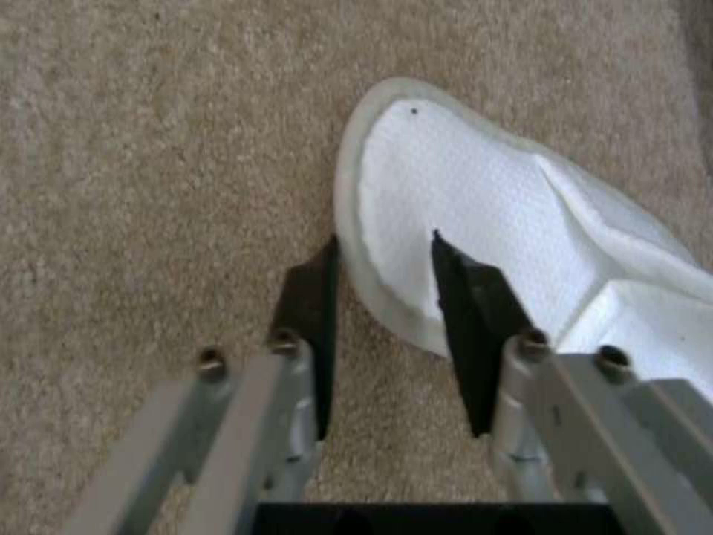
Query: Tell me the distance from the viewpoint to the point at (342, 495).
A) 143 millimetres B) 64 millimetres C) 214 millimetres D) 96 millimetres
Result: A
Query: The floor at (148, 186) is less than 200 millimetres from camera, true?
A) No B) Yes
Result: B
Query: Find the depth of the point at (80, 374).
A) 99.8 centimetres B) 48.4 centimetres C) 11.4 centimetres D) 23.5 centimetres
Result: C
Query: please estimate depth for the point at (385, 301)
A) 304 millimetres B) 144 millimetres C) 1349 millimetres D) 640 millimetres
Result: B
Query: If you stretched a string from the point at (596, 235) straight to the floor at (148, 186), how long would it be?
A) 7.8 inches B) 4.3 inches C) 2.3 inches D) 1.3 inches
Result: A
